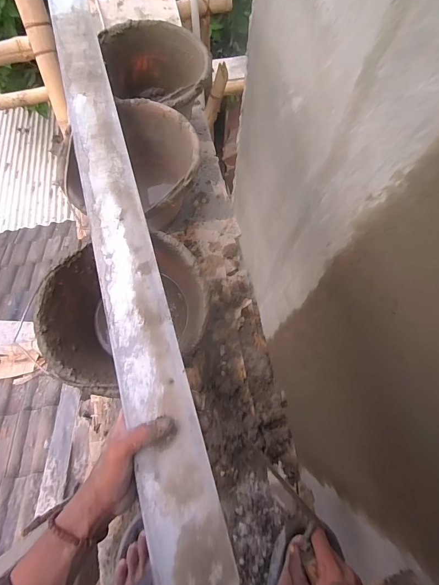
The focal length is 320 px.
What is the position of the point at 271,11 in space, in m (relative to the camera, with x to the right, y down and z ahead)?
(0.160, -0.860, 0.924)

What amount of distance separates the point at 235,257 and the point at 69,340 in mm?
327

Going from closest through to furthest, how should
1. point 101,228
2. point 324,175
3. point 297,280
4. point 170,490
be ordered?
point 170,490 < point 101,228 < point 324,175 < point 297,280

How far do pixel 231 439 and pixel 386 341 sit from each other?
1.270ft

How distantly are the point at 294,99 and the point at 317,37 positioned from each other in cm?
19.4

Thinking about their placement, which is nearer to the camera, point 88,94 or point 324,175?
point 88,94

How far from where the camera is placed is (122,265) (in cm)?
41.6

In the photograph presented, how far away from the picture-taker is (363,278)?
0.73m

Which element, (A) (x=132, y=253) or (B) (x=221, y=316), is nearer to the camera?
(A) (x=132, y=253)

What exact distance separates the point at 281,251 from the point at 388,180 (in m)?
0.78

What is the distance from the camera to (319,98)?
752 millimetres

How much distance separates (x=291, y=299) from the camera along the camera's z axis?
1331 millimetres

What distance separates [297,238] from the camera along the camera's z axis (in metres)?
1.11

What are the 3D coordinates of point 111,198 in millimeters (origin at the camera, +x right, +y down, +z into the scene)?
(-155, -136, 448)

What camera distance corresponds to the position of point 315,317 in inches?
43.89

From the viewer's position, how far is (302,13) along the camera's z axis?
745mm

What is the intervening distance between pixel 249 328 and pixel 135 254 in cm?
28.9

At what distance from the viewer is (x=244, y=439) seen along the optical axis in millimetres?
557

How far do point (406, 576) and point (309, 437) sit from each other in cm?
82.2

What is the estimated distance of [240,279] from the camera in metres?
0.63

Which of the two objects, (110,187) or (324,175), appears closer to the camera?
(110,187)

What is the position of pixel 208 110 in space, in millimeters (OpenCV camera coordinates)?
(-49, -797, 1344)

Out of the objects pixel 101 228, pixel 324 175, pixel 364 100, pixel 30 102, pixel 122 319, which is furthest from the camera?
pixel 30 102
